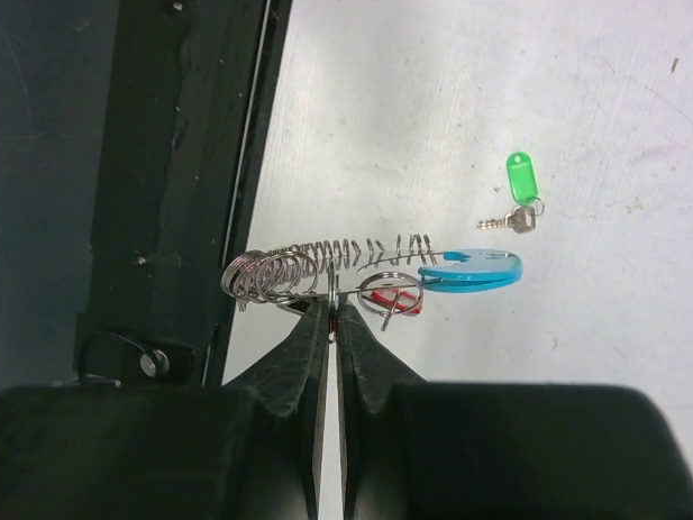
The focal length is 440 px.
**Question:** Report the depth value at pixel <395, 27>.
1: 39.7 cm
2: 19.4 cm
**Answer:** 1

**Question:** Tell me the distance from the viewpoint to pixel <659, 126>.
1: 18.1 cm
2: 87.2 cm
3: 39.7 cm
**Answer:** 3

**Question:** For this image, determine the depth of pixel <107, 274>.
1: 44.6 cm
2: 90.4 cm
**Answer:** 1

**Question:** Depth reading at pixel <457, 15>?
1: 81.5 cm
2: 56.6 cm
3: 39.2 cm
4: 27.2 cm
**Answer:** 3

